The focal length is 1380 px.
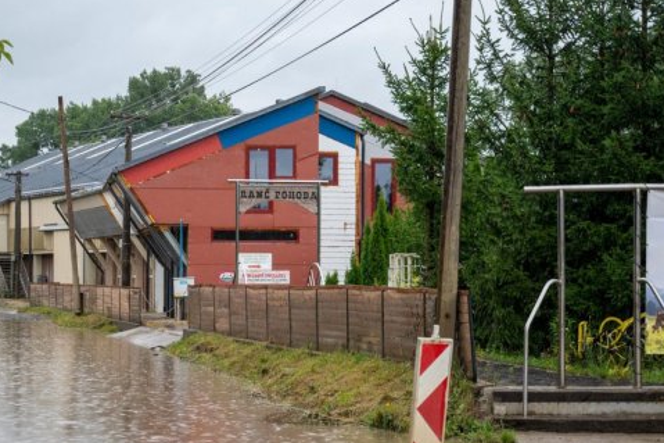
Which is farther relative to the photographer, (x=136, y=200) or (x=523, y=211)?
(x=136, y=200)

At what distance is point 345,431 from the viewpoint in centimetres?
1735

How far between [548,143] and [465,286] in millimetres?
3791

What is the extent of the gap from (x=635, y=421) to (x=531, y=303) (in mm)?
7707

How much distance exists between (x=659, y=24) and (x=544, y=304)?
16.4 feet

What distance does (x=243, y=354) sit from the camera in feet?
95.5

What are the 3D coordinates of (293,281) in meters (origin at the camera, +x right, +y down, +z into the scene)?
(-1.53, 2.35, 54.35)

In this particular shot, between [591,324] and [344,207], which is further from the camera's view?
[344,207]

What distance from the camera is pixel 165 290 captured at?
56.4 metres

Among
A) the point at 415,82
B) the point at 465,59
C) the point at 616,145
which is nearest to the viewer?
the point at 465,59

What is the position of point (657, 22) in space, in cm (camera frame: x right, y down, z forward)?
(525, -319, 2245)

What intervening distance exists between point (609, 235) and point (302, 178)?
32.5 metres

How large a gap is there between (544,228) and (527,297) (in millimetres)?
1363

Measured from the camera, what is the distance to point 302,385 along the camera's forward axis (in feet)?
73.0

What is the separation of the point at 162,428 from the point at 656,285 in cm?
656

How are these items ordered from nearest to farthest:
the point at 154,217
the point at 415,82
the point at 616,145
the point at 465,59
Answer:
the point at 465,59, the point at 616,145, the point at 415,82, the point at 154,217

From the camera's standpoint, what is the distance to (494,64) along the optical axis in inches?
1010

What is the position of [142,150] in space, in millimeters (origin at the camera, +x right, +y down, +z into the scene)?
(-9582, -3568, 69569)

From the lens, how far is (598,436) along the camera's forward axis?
617 inches

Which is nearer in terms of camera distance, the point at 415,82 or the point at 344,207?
the point at 415,82

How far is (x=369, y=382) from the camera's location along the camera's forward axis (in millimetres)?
19850

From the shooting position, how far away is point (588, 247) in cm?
2202

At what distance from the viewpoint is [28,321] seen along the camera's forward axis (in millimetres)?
57672
